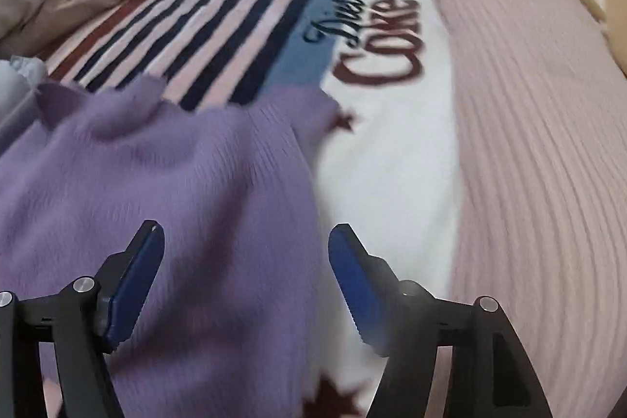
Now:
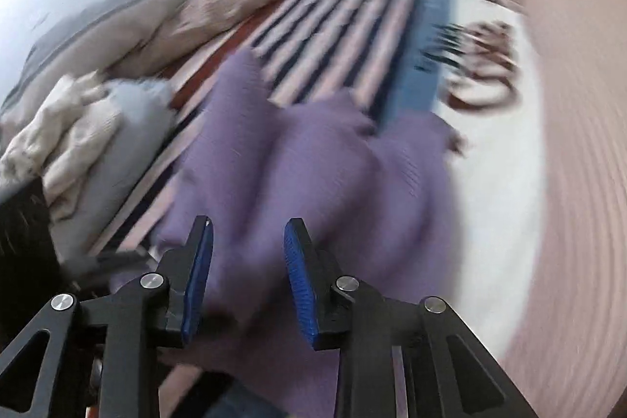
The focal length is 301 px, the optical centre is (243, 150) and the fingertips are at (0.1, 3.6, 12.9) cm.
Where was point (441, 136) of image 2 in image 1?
[323, 111]
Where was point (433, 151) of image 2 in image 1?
[313, 129]
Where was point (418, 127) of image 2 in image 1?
[296, 98]
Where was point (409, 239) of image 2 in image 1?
[270, 227]
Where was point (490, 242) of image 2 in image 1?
[387, 230]
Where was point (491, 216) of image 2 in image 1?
[387, 199]
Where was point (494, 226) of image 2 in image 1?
[391, 211]
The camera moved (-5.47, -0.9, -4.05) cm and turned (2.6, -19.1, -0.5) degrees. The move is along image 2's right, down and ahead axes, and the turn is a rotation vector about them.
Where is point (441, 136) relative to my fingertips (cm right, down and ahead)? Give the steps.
In image 1: (323, 111)
Lens distortion: noticeable, but triangulation still works here
Without the rotation = (323, 111) rotated by (-2.6, 19.1, 0.5) degrees = (445, 121)
Parallax in y = 121 - 136 = -15 px
Pixels from centre = 121 - 150 = -29 px
Depth = (focal length * move down - pixels from centre * move ahead) / parallax = (301 * (-0.9) - (-29) * (-4.05)) / (-15) = (-270.9 - 117.45) / (-15) = -388.35 / (-15) = 25.9 cm
Right of the camera: about 20.3 cm
Down from the camera: about -1.4 cm
From the fingertips = (right, down, depth) - fingertips = (20.3, -1.4, 25.9) - (0.1, 3.6, 12.9) = (20.2, -5.0, 13.0) cm
Is that point where the fingertips would close? no
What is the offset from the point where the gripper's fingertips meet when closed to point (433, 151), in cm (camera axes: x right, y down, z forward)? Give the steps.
In image 1: (313, 129)
Lens distortion: too large to triangulate
Estimated depth: about 24.5 cm
Right of the camera: about 18.2 cm
Down from the camera: about 0.1 cm
From the fingertips = (right, down, depth) - fingertips = (18.2, 0.1, 24.5) - (0.1, 3.6, 12.9) = (18.1, -3.5, 11.6) cm
Is that point where the fingertips would close? no
